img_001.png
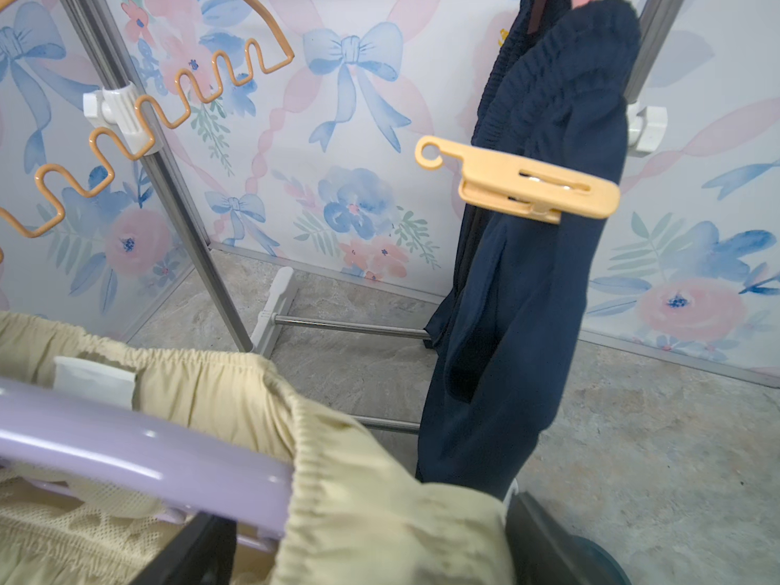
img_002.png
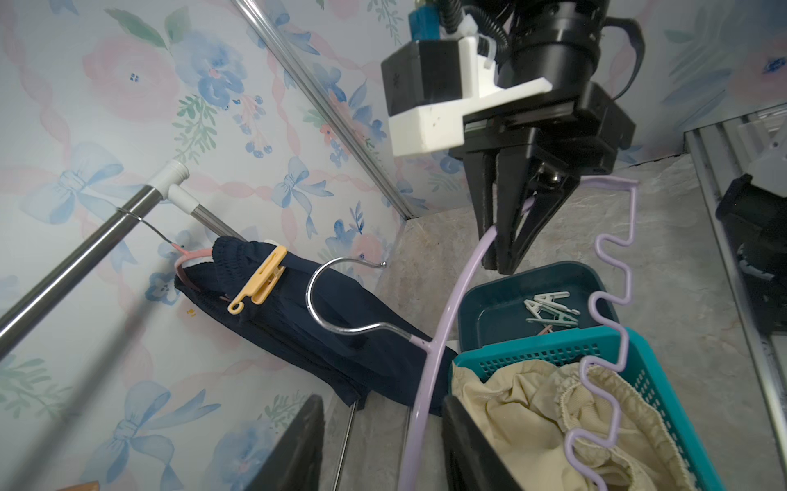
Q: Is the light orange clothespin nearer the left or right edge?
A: left
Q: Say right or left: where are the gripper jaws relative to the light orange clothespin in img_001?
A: left
